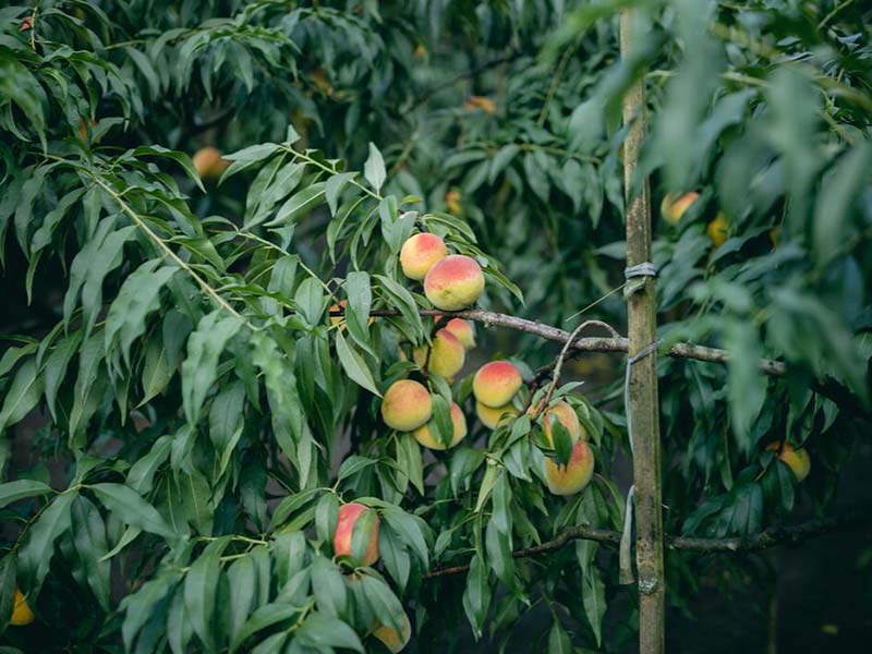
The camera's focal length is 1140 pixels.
Before the grasp: does the peach at <349, 532> fit within a 0.03 meters grip aperture? (Y/N)
N
Check whether the width of the tree branch at <621, 348> is under 0.04 meters. (Y/N)
Y
Which of the tree branch at <621, 348> and the green leaf at <205, 359> is at the front, depth-wise?
green leaf
